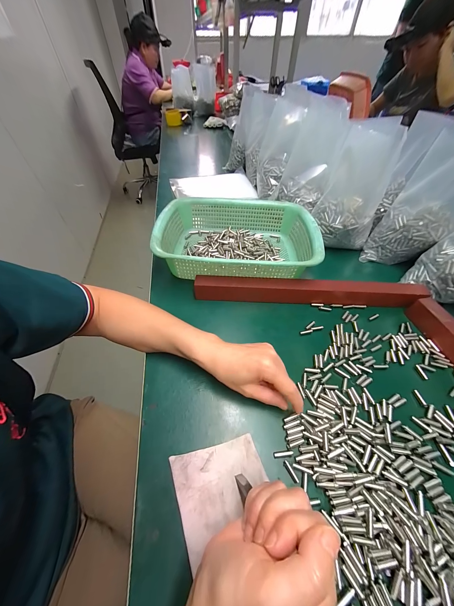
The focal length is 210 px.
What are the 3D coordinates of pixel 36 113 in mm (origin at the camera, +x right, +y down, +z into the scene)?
(-957, -949, 1074)

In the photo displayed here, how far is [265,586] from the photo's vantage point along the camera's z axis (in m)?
0.115

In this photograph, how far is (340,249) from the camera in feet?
1.634

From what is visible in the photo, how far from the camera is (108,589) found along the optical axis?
0.261 m

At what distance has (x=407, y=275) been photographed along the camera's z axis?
1.356 ft

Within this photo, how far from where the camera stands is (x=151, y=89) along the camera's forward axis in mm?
1658

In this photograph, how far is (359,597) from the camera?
0.173m

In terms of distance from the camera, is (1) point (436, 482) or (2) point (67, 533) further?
(2) point (67, 533)

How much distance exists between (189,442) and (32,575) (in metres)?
0.234

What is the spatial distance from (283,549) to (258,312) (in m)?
0.281

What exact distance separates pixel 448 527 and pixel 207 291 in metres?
0.372

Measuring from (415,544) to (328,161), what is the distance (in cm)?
59.7

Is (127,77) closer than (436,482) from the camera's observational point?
No

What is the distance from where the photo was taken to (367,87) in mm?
967

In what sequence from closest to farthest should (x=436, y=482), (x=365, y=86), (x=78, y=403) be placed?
1. (x=436, y=482)
2. (x=78, y=403)
3. (x=365, y=86)

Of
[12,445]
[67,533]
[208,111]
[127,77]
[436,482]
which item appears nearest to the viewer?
[12,445]

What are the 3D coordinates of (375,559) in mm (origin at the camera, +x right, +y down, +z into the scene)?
(127, 220, 183)

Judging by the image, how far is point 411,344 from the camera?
0.332 meters

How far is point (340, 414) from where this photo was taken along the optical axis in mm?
264

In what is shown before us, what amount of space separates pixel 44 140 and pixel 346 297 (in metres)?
1.632

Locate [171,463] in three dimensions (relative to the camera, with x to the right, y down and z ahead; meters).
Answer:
(-0.059, 0.170, 0.227)

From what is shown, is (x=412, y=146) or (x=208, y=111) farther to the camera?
(x=208, y=111)

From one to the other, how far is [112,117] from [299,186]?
196.7 cm
